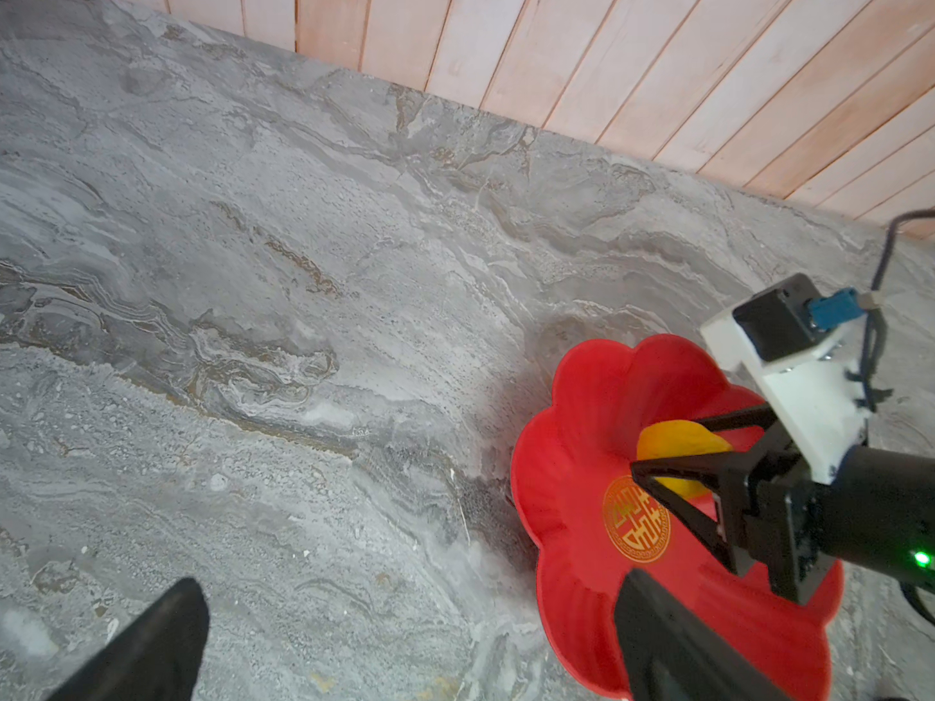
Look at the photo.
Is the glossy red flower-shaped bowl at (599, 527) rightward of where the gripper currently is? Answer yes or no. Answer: yes
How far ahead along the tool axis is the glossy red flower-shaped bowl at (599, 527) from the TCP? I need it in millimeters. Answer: 173 millimeters
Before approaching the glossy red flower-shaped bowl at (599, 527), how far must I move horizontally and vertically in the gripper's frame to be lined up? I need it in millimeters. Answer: right by 147 millimeters / down by 170 millimeters
